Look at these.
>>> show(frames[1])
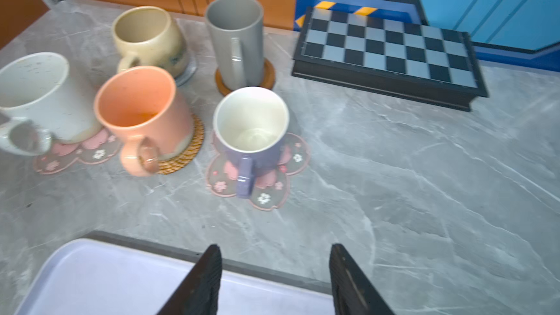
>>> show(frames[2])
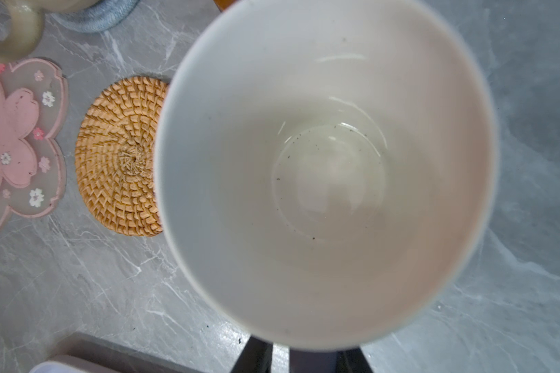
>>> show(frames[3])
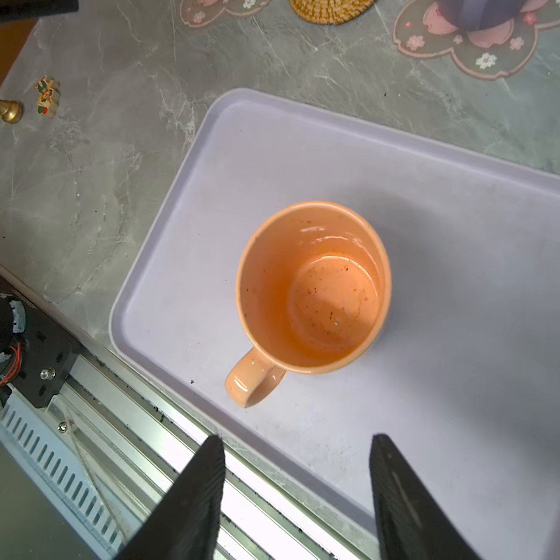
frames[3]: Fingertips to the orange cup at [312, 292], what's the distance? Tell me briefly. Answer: roughly 16.6 cm
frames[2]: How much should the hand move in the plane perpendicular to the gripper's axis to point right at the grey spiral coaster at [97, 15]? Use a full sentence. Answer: Move 15.4 cm left and 12.5 cm up to align with the grey spiral coaster at [97, 15].
